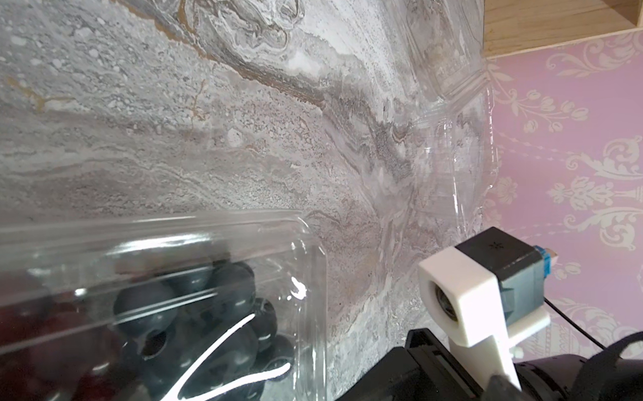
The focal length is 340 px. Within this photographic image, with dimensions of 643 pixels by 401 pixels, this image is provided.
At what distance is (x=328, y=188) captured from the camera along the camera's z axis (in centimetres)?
27.2

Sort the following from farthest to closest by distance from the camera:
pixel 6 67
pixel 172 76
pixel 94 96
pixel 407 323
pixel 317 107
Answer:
pixel 407 323, pixel 317 107, pixel 172 76, pixel 94 96, pixel 6 67

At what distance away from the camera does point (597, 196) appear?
60.7 centimetres

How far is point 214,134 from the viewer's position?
0.189 metres

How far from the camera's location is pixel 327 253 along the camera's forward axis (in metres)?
0.275

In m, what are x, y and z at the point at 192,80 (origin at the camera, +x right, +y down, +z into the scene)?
(-0.067, -0.058, 0.177)

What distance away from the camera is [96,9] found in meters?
0.142

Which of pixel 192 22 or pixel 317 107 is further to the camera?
pixel 317 107

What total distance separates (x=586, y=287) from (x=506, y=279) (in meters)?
0.645

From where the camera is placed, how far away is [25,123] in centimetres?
12.5

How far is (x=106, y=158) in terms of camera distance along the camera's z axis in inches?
5.79

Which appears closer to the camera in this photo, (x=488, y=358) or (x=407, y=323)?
(x=488, y=358)

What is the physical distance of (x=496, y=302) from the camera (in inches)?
5.68

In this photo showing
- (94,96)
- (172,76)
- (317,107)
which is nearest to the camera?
(94,96)

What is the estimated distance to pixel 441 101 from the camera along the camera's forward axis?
1.505 ft

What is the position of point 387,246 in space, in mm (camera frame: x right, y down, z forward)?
(68, 44, 355)

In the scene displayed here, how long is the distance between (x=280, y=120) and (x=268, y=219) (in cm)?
6.3

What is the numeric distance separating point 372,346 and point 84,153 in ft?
0.957

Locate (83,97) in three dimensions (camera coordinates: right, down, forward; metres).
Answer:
(-0.098, -0.040, 0.140)

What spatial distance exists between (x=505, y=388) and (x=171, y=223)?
0.152m

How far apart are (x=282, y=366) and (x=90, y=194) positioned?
113 mm

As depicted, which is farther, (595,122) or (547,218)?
(547,218)

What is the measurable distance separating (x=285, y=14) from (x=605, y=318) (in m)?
0.731
